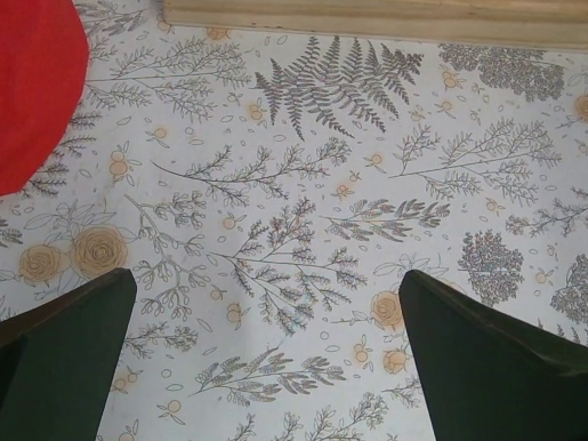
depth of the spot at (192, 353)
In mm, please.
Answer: 310 mm
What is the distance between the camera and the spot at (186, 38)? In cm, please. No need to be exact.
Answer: 37 cm
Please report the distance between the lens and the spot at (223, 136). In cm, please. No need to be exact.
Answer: 35 cm
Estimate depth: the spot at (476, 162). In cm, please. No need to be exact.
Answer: 39 cm
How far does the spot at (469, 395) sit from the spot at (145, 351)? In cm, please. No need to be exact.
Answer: 25 cm
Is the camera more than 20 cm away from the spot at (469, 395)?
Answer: no
